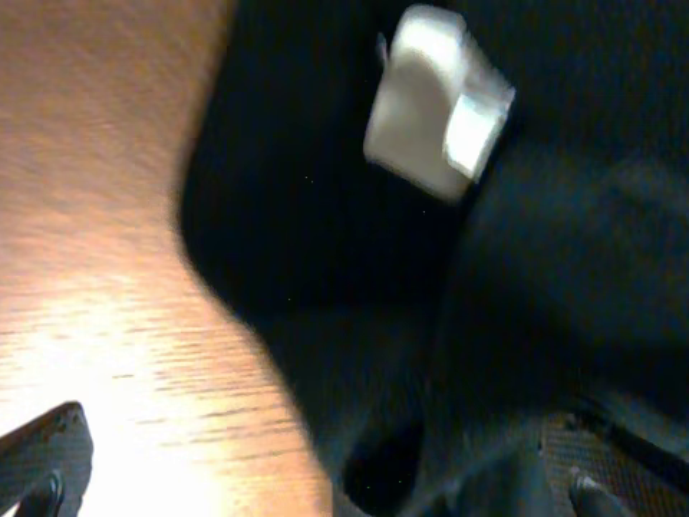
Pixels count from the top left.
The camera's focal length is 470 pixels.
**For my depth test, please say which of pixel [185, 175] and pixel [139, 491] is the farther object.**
pixel [139, 491]

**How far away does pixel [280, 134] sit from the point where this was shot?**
118 mm

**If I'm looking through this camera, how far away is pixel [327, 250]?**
128 mm

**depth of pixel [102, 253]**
128 mm

